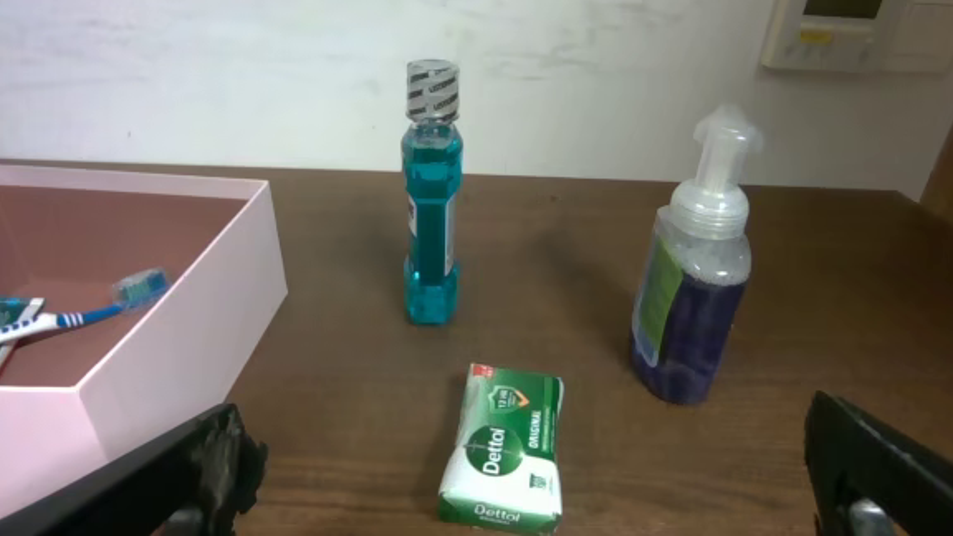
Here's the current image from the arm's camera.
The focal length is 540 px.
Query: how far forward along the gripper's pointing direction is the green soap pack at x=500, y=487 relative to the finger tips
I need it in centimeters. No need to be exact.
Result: 10
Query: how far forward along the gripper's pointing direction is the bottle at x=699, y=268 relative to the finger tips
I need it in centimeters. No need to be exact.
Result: 19
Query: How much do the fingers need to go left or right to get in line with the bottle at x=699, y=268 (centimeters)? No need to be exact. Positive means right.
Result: 11
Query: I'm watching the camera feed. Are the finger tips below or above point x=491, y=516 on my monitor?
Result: above
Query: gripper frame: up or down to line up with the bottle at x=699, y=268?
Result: down
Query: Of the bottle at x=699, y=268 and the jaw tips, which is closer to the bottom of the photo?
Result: the jaw tips
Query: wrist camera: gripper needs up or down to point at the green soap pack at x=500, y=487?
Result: down
